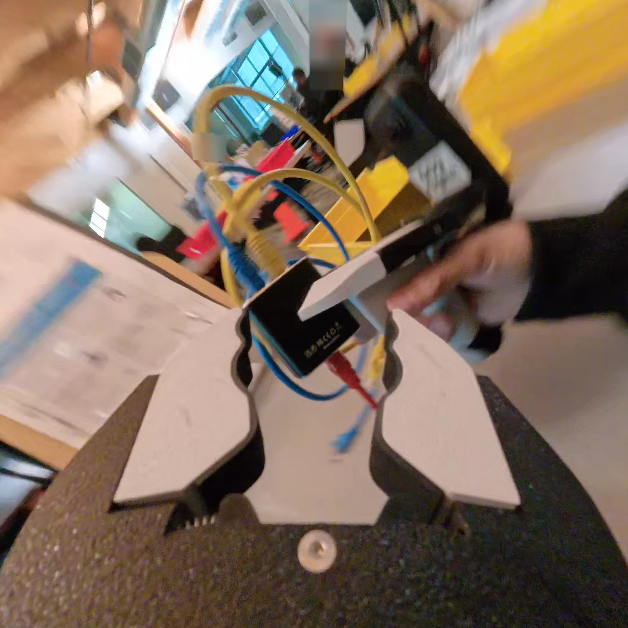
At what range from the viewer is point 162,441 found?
0.227 feet

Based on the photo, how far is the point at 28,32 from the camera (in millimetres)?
3497

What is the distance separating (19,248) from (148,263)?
18.9 cm

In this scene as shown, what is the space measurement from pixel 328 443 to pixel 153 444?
33.2 cm

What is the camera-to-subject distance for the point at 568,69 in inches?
19.75

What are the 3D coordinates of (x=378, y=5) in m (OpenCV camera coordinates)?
(0.353, -1.650, 1.812)

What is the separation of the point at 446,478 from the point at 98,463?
0.072m

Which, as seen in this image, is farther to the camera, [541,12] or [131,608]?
[541,12]

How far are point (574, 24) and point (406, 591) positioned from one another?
0.704m

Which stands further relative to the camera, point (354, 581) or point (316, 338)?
point (316, 338)

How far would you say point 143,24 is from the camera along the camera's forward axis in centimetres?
423.9

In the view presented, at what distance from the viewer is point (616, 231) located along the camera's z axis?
19.3cm

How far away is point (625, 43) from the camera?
0.455 m

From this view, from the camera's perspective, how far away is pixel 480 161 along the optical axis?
22.1 centimetres

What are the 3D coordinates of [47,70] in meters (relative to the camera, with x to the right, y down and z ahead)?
(-3.557, -3.222, 4.515)

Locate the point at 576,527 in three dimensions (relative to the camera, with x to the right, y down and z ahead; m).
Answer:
(0.047, 0.038, 0.052)

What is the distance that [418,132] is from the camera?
0.707 feet

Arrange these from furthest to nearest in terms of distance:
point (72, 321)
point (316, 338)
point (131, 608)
point (72, 321)
point (316, 338)
point (131, 608)

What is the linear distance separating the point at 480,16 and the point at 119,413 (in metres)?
1.889

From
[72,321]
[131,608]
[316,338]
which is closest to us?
[131,608]

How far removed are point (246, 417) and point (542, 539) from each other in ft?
0.206

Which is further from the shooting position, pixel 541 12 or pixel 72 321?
pixel 541 12

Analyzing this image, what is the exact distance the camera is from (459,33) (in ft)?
4.517
